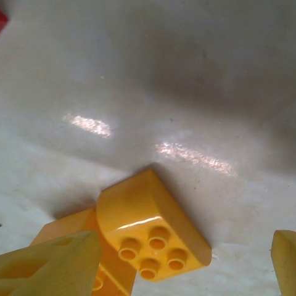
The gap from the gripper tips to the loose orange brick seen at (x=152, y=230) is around 0.021 metres.
